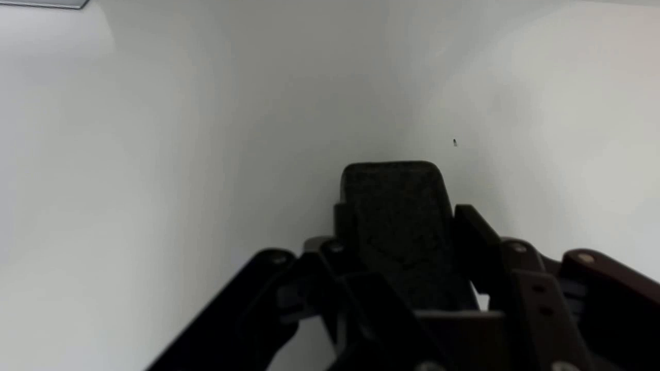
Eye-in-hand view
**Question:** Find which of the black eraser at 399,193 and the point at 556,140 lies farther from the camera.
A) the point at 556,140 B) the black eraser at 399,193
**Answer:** A

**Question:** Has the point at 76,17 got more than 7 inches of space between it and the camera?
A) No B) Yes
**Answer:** B

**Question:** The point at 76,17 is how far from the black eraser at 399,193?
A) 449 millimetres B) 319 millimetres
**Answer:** B

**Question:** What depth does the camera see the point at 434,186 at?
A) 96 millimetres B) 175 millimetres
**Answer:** B

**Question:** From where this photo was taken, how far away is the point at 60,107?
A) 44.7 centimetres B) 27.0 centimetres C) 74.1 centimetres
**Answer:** B

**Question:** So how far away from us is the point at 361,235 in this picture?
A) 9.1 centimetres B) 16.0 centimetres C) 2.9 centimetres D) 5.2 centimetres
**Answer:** B

